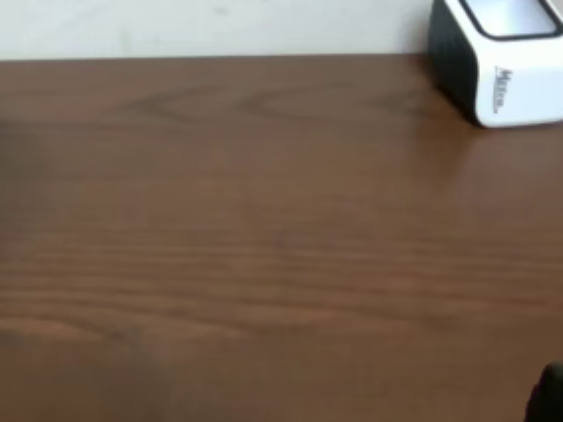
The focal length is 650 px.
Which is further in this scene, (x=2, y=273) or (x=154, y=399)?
(x=2, y=273)

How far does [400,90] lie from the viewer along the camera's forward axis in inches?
21.56

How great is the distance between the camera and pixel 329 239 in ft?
1.271

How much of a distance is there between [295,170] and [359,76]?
0.530 ft

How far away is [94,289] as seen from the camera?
1.122 feet

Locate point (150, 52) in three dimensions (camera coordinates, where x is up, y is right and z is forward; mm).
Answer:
(145, -121, 579)

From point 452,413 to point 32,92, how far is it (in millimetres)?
406

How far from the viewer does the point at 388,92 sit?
54.3 cm

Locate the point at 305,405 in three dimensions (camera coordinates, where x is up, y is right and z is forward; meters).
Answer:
(-0.086, 0.010, 0.294)

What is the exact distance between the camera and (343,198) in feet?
1.380

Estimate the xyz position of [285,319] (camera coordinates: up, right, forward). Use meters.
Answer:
(-0.055, 0.001, 0.334)

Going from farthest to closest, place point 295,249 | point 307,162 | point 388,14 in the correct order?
point 388,14, point 307,162, point 295,249

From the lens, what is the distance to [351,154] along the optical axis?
46.4 centimetres

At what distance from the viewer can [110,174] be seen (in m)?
0.429

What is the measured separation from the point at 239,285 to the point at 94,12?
0.327 meters

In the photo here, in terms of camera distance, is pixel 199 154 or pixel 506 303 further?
pixel 199 154

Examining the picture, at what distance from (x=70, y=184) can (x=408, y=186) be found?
22.3cm

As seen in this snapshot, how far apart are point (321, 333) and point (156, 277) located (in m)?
0.094

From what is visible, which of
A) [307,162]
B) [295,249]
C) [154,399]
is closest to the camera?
[154,399]

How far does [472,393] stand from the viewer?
1.005ft

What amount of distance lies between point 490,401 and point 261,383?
0.102 metres

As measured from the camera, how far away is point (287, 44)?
0.591 meters

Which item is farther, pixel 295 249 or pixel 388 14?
pixel 388 14
